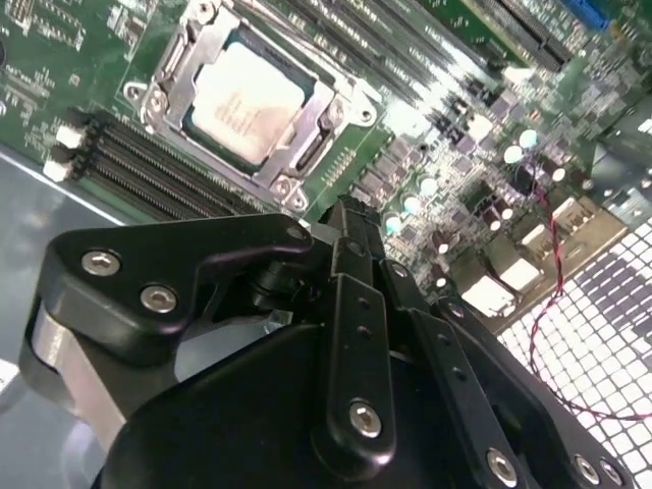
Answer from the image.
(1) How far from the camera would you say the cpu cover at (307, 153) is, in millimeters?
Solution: 195
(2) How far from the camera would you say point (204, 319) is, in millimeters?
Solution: 93
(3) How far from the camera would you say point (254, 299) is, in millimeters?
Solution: 107
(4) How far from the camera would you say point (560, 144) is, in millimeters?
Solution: 193
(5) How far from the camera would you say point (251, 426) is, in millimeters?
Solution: 61
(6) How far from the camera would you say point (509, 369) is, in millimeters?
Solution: 99
